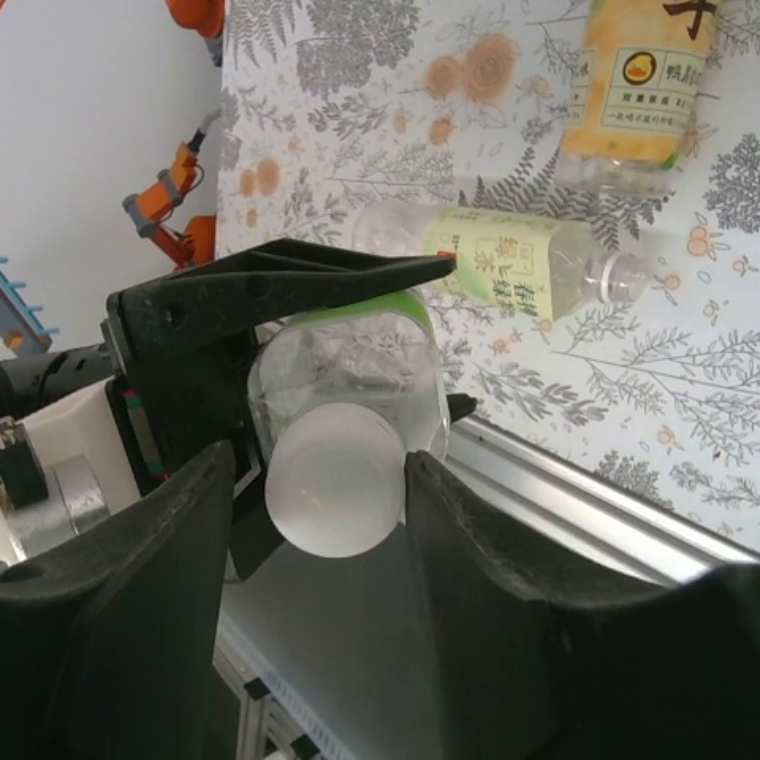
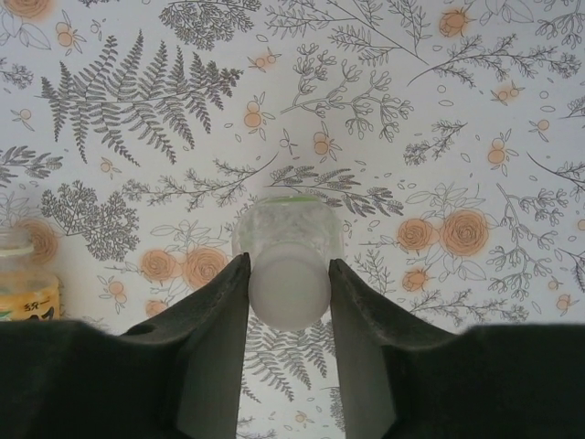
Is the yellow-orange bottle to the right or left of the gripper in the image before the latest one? right
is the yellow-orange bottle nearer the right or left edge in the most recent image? left
